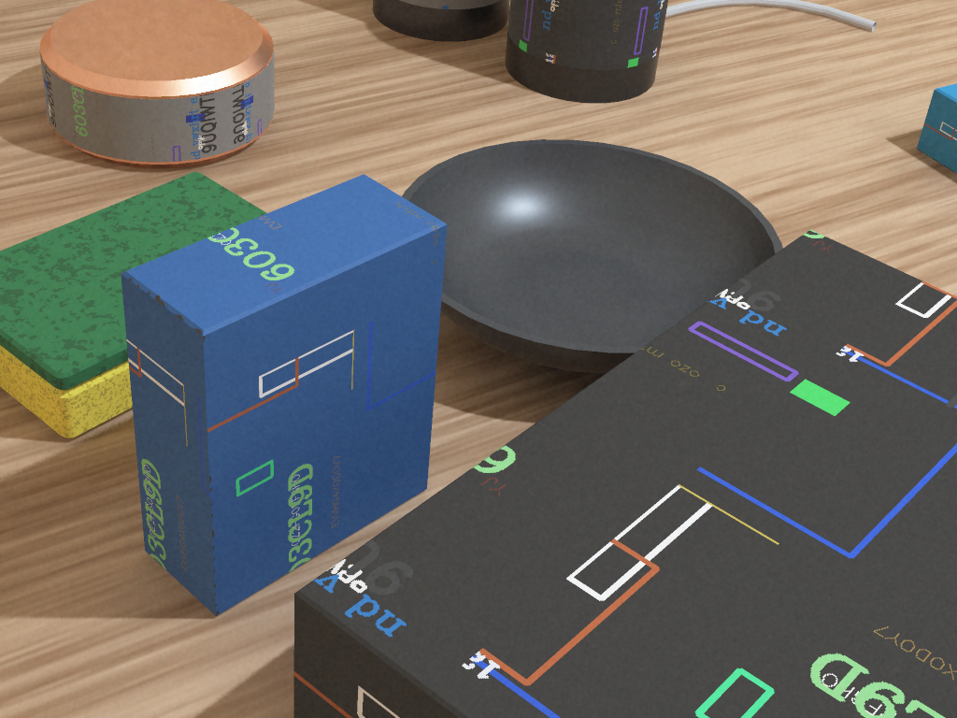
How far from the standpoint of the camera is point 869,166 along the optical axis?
56.4 cm

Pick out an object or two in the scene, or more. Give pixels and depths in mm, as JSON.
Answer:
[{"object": "box", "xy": [283, 384], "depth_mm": 326}]

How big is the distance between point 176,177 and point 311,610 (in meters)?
0.270

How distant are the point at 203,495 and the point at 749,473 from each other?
0.411ft

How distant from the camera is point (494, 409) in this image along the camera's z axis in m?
0.424

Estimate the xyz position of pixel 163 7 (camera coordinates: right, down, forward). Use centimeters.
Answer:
(-12.1, -13.5, 54.8)

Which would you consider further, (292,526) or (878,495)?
(292,526)

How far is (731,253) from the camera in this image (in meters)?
0.473

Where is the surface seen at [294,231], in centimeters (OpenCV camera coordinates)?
(-4.3, -3.0, 33.2)

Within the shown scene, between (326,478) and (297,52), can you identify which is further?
(297,52)

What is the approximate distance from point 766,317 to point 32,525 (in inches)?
7.85

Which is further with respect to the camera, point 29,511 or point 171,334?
point 29,511

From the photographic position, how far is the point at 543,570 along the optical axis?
295 mm

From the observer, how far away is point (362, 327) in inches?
13.25

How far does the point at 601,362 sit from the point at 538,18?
0.217m

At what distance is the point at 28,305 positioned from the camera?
407 millimetres

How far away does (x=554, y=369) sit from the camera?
0.442m

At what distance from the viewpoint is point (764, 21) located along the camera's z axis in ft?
2.201
